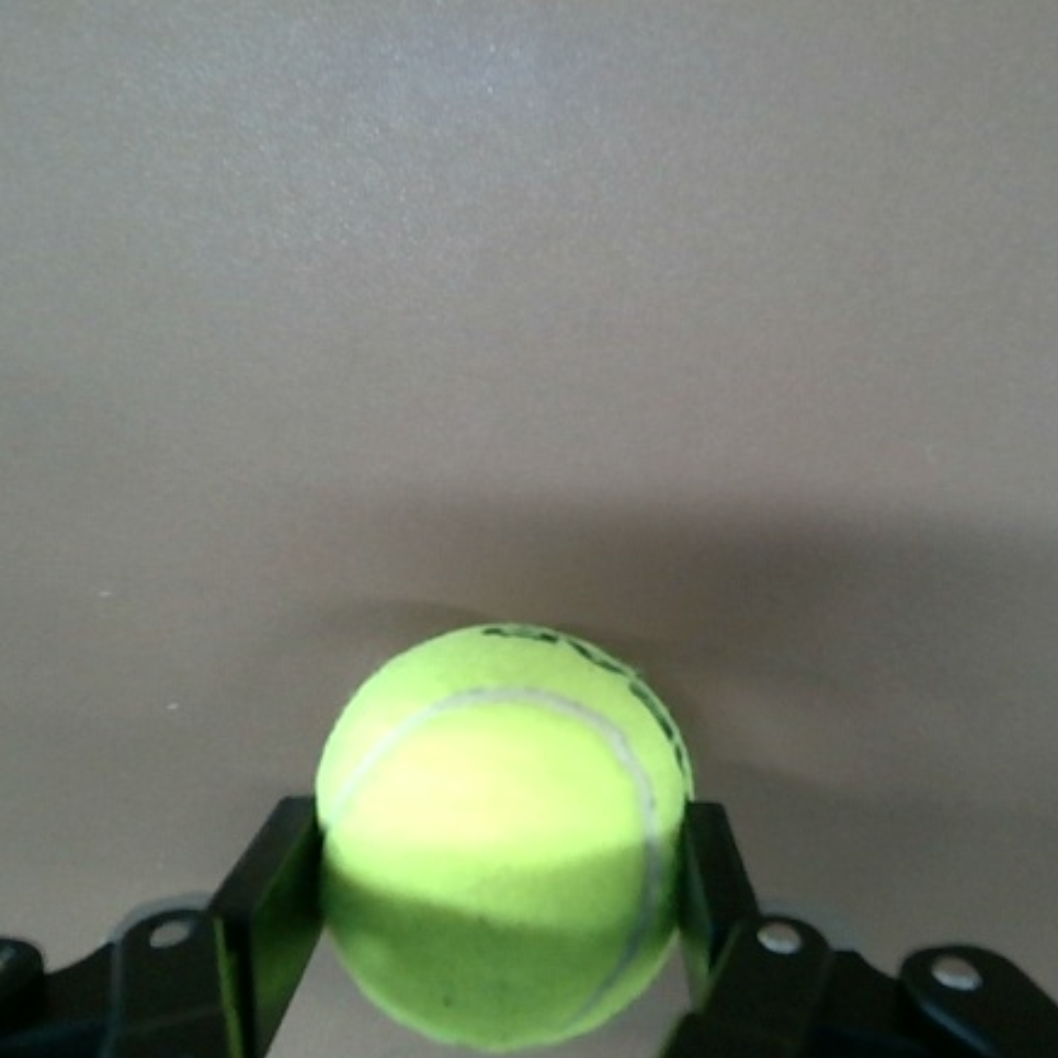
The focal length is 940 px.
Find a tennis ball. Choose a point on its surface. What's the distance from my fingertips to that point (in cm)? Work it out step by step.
Where the fingertips would meet: pixel (507, 848), depth ≈ 16.4 cm
Tennis ball: pixel (505, 775), depth ≈ 13.9 cm
Ahead = object depth − fingertip depth = 13.9 − 16.4 = -2.5 cm
Right of the fingertips ≈ 0.1 cm
Down from the fingertips ≈ -2.0 cm
Straight-line distance = √(ahead² + right² + down²) = √((-2.5)² + 0.1² + (-2.0)²) = 3.2 cm
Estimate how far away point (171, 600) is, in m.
0.18
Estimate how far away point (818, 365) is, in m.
0.16
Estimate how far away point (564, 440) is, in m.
0.17
